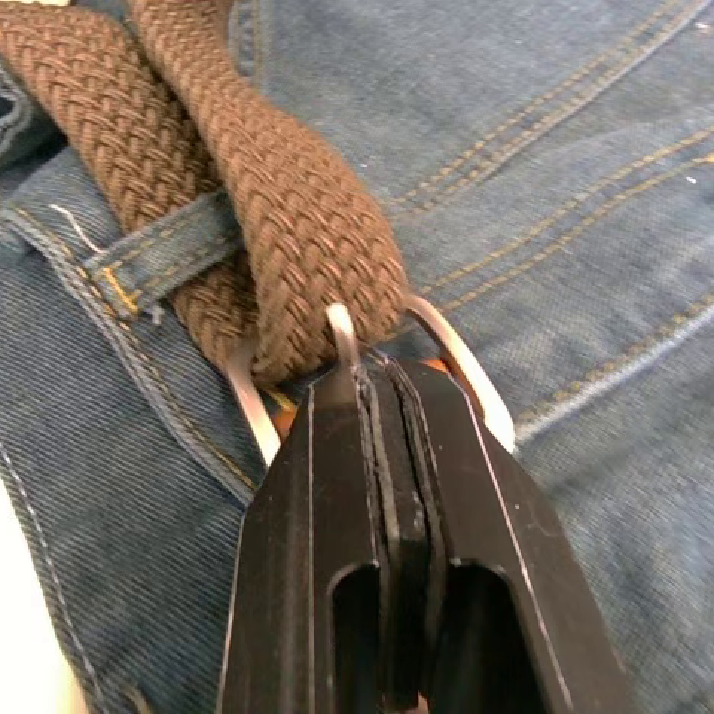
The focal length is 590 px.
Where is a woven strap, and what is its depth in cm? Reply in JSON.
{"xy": [319, 238], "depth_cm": 9.8}
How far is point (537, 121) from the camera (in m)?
0.162
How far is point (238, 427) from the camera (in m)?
0.107
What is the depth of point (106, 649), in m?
0.094
